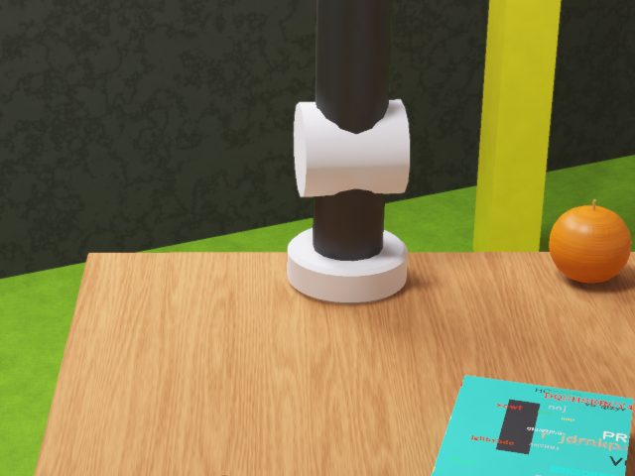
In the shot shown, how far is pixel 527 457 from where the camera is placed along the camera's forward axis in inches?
41.37

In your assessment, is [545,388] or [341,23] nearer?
[545,388]

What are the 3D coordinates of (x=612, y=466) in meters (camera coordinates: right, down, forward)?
(0.212, 0.164, 1.042)

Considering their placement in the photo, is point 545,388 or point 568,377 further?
point 568,377

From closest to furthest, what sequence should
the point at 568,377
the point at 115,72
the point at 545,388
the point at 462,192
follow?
the point at 545,388
the point at 568,377
the point at 115,72
the point at 462,192

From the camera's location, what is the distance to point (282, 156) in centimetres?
374.4

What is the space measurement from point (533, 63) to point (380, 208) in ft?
6.556

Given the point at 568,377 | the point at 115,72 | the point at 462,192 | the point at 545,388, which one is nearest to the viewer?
the point at 545,388

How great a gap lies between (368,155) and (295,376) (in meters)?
0.214

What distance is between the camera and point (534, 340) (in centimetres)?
128.2

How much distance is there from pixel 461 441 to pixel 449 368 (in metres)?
0.170

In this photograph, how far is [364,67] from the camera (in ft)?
4.162

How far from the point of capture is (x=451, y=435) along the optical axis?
3.530ft

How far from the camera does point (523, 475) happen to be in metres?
1.030

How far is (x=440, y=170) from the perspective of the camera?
13.139 ft

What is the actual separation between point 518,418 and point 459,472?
0.090m

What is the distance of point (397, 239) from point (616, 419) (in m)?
0.354

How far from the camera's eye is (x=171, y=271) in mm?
1398

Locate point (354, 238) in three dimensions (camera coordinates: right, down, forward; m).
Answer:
(0.034, 0.000, 1.334)

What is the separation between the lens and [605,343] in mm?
1280

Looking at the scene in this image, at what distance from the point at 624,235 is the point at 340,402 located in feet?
1.150

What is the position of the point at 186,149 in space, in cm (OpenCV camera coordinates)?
(-32.6, -22.0, 360.3)
